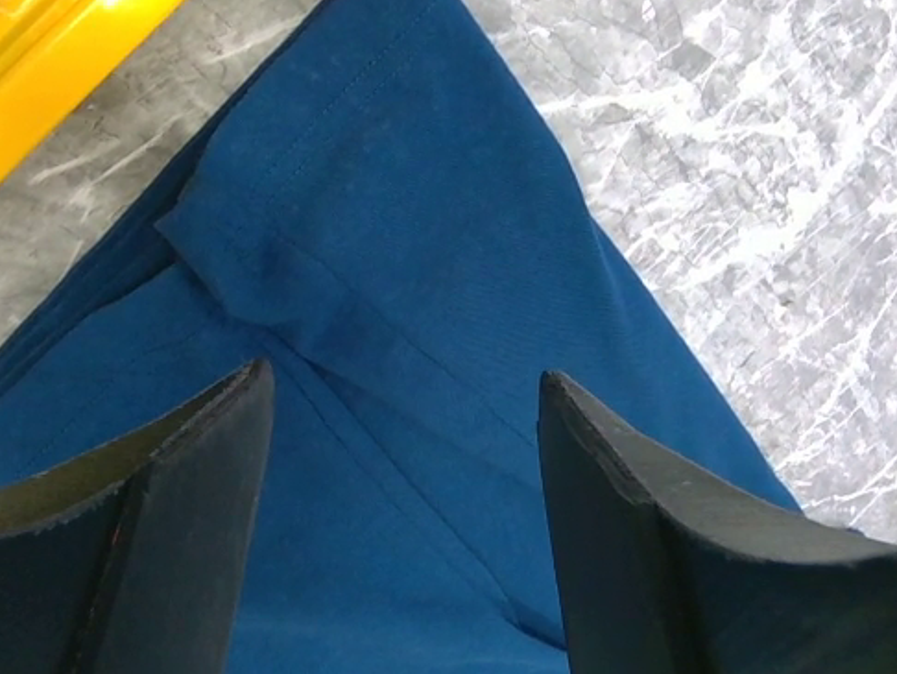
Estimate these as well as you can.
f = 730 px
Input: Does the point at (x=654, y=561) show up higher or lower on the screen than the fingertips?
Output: lower
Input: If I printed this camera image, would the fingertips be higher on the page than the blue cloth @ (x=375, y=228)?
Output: no
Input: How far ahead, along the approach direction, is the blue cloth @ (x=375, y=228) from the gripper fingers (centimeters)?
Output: ~8.1 cm
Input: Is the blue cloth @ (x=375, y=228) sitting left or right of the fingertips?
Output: left
